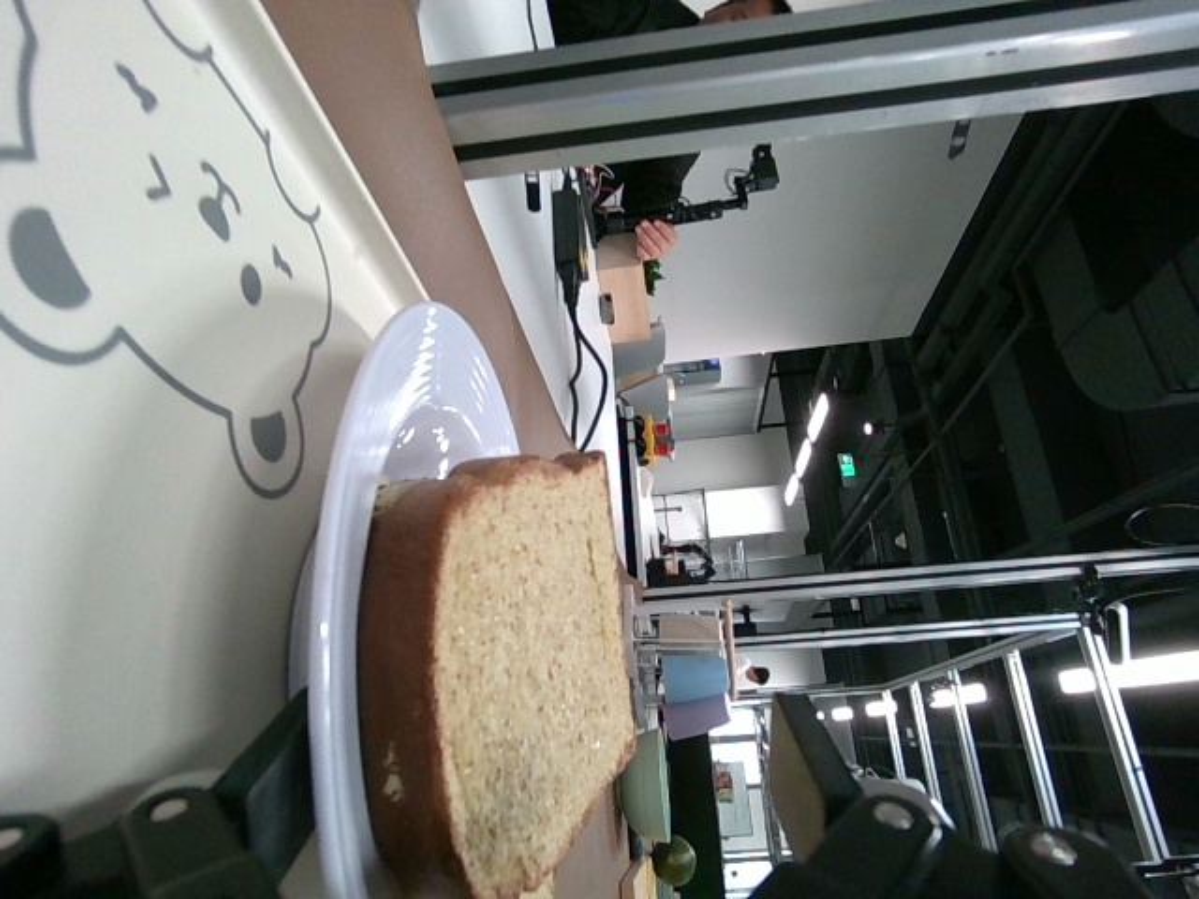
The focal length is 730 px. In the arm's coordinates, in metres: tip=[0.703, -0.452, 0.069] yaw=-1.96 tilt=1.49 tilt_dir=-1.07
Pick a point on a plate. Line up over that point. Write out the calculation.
Plate: pixel (443, 369)
Where the gripper would land: (504, 736)
Offset right in the image ≈ -0.027 m
Offset up in the image ≈ 0.106 m
Image right, in the arm's axes = (cos(yaw), sin(yaw)) = (cos(-1.96), sin(-1.96)) = (-0.379, -0.925)
Image up, in the arm's axes = (-sin(yaw), cos(yaw)) = (0.925, -0.379)
Move = offset right · image right + offset up · image up = -0.027 · (-0.379, -0.925) + 0.106 · (0.925, -0.379) = (0.108, -0.015) m
Goal = tip + move = (0.703, -0.452) + (0.108, -0.015) = (0.811, -0.467) m
Length of the move = √(0.108² + (-0.015)²) = 0.109 m
Lined up before moving (within 0.02 m)? 0.109 ≥ 0.02, so no
